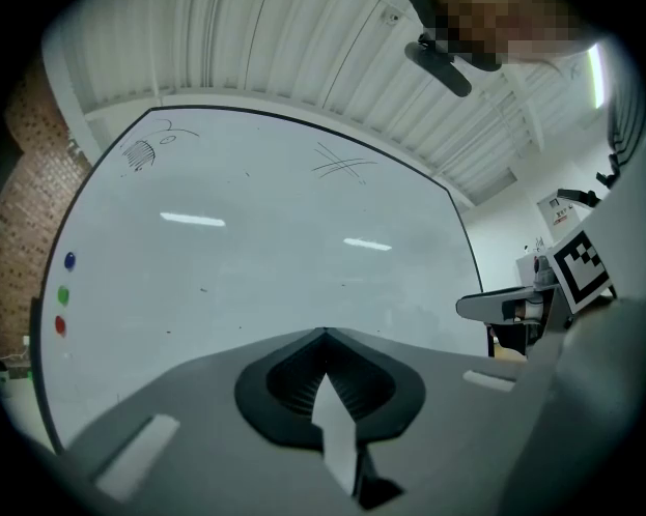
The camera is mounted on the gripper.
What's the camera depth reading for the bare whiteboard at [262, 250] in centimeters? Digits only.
22.5

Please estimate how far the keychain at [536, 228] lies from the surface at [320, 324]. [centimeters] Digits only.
keychain not found

